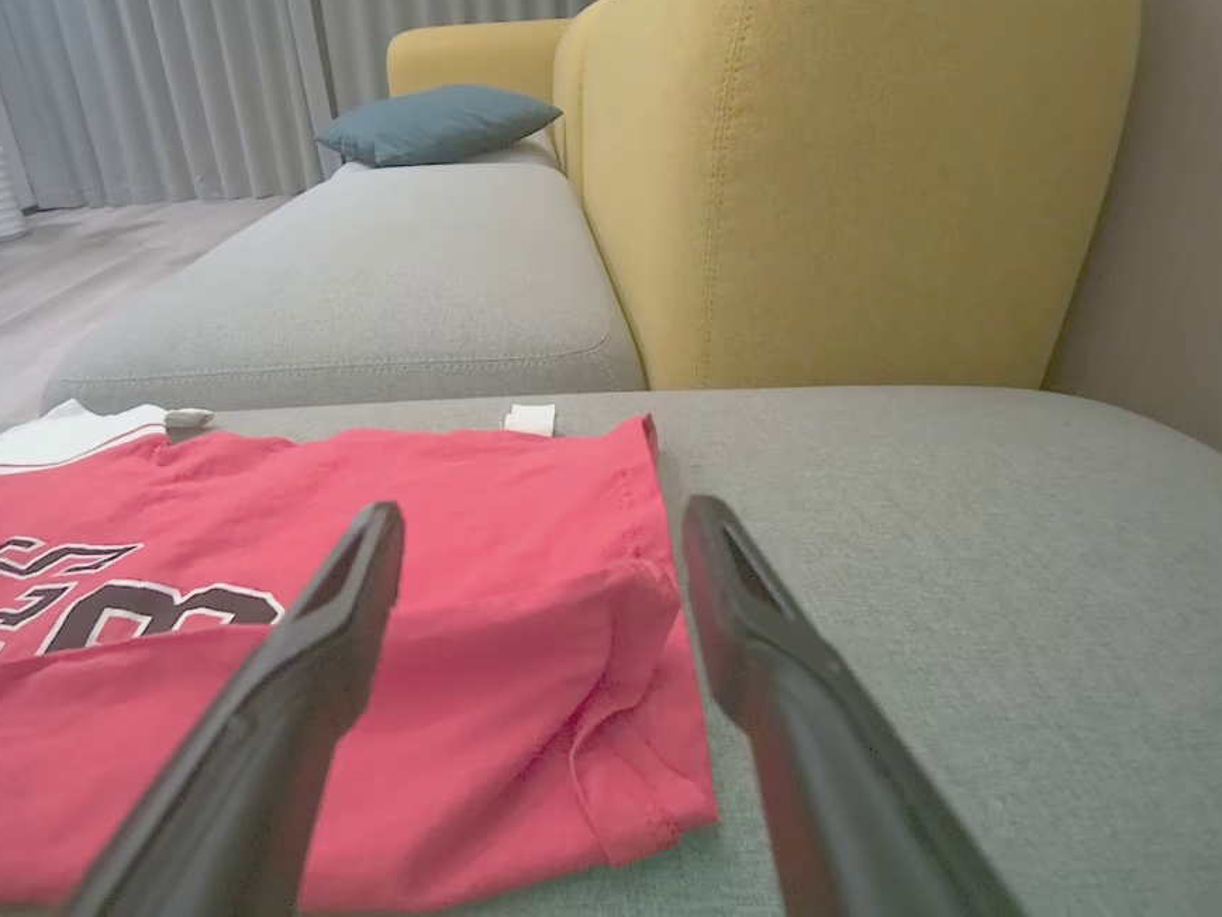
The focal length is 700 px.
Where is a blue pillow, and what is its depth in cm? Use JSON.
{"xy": [435, 126], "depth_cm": 156.5}
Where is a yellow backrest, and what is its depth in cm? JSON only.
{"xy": [853, 69], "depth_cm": 43.6}
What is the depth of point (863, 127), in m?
0.45
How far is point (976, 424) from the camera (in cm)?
38.3
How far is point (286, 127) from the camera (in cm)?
339.4
